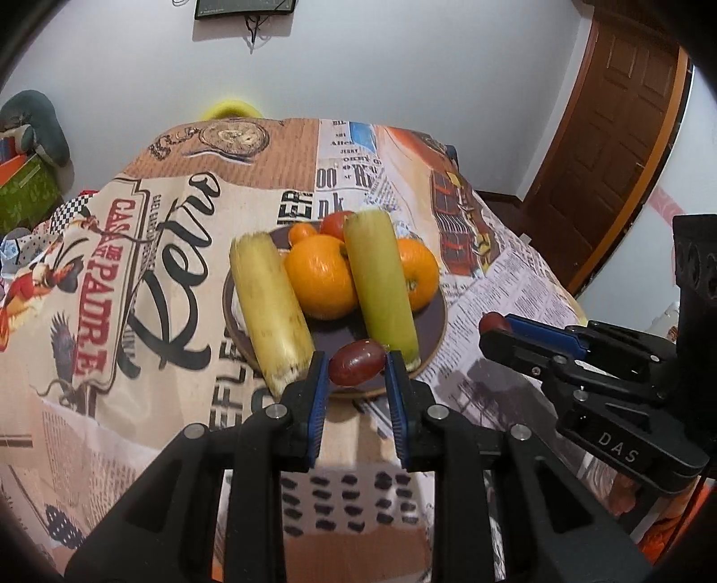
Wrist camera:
1. How far is the dark plate @ (437, 328) from where the picture was taken? Give it in mm. Number only.
224
2. checking depth order, the surface at (180, 329) or the small dark-red oval fruit @ (357, 362) nearer the camera?
small dark-red oval fruit @ (357, 362)
3. Could you estimate how far the surface at (214, 91) is from the camera? Give it in mm. Number only.
814
4. Find out if the surface at (238, 439) is farther than 100 mm from the camera
Return a boolean.
False
